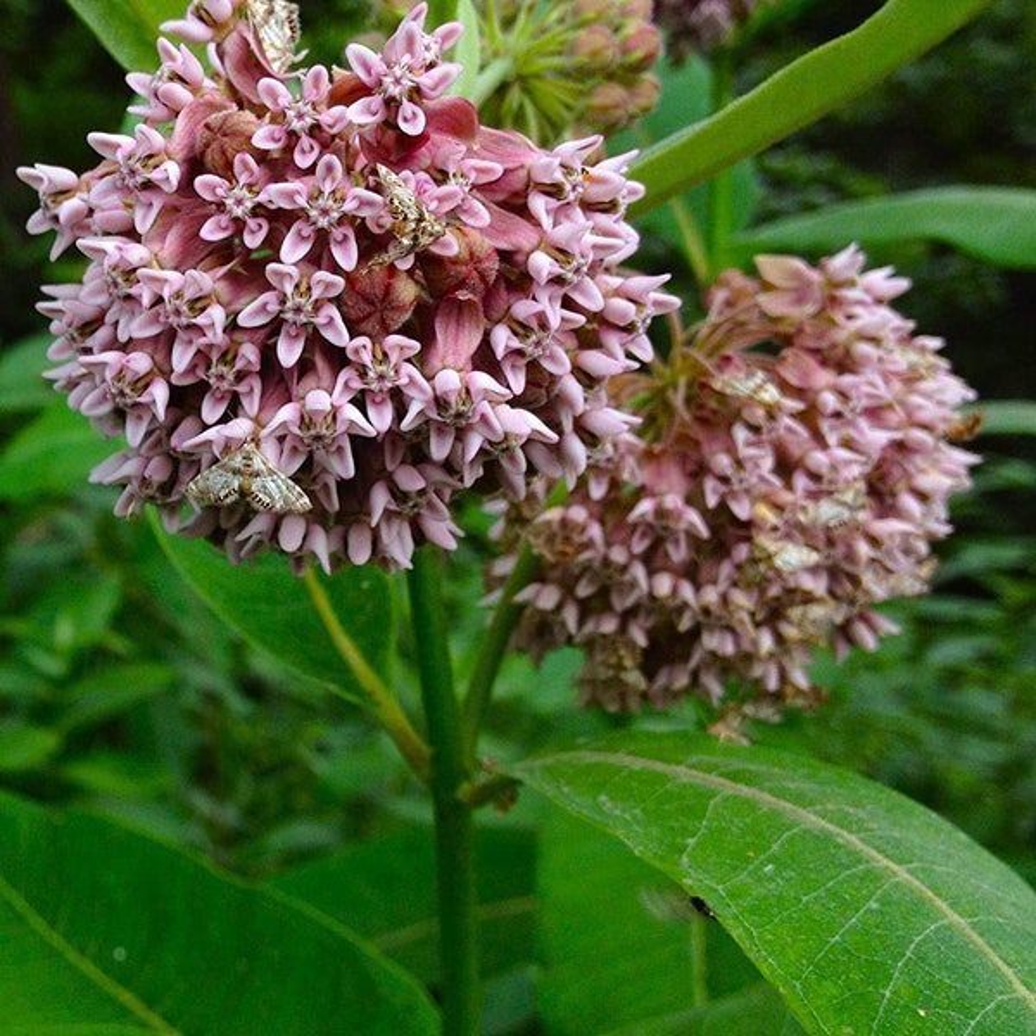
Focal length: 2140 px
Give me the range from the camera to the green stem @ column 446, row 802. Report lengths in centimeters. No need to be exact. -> approx. 29cm
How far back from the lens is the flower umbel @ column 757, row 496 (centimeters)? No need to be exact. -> approx. 28cm
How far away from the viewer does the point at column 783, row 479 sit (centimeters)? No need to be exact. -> approx. 29cm
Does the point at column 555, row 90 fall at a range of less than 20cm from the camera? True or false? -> false
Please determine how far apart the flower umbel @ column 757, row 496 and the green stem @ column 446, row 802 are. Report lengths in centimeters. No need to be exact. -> approx. 6cm
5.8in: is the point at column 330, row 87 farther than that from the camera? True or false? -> true
